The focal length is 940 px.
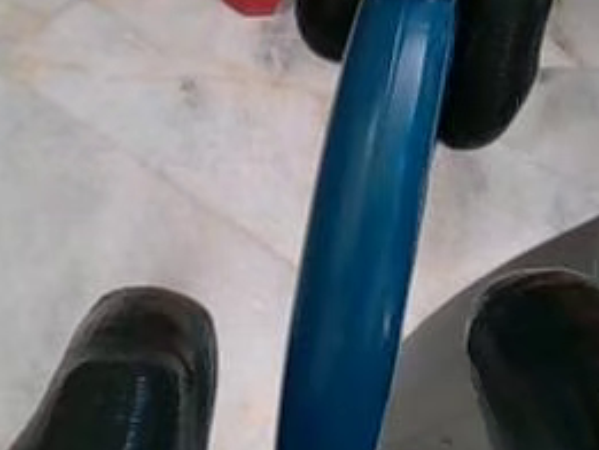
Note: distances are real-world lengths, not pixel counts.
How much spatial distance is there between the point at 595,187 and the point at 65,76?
64.4 centimetres

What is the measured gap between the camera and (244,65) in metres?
1.09

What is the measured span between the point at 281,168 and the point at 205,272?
0.16 meters

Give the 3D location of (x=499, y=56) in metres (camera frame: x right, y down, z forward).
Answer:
(0.029, -0.024, 0.137)

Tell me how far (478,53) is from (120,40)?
3.190 ft

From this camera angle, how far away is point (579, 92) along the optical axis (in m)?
1.25

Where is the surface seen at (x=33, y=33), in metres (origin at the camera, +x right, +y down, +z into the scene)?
(-0.293, -0.209, 1.037)

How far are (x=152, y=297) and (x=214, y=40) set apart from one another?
1.02 meters

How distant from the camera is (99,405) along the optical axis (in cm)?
8.0

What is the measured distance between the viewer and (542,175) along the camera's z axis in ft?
3.77

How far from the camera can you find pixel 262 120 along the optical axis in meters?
1.06

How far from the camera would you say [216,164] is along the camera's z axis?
3.323ft

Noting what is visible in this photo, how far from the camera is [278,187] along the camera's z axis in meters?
1.02

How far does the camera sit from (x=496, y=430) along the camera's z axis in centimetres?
10.4

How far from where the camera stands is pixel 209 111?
1.05 meters

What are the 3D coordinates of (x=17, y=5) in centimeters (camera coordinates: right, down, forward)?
(-31.5, -24.3, 105.2)
